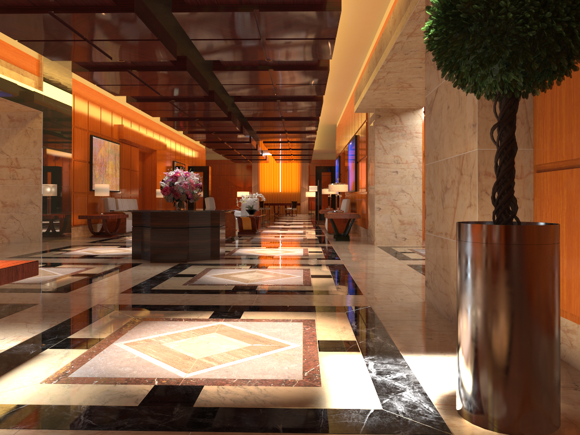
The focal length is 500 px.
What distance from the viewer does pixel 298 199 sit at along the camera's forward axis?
113 feet

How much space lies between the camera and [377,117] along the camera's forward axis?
10.0 m

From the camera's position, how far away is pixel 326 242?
10593 millimetres

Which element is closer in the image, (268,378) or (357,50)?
(268,378)

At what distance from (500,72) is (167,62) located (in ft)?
26.3

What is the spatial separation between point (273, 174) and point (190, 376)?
3224 cm

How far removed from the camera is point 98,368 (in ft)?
8.58

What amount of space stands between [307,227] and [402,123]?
7394 millimetres

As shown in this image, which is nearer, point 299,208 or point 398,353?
point 398,353

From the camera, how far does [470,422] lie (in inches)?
77.8

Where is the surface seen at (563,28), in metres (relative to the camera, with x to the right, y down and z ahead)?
(0.97, -0.60, 1.78)

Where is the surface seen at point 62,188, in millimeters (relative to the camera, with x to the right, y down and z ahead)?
(-5168, -207, 11405)

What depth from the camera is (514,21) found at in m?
1.81

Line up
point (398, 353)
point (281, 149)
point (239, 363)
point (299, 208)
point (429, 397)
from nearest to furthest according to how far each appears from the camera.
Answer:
point (429, 397) < point (239, 363) < point (398, 353) < point (281, 149) < point (299, 208)

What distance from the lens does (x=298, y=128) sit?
16.7 m

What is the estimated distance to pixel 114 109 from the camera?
14709mm

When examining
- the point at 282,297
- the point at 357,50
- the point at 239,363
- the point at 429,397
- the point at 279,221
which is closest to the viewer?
the point at 429,397

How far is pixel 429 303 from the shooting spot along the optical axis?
168 inches

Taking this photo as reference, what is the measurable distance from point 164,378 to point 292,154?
2433cm

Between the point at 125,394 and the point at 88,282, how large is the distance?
11.1ft

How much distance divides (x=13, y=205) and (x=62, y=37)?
473 cm

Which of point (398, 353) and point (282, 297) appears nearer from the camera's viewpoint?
point (398, 353)

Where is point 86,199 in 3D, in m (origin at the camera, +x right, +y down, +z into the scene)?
(-5.18, 0.04, 12.78)
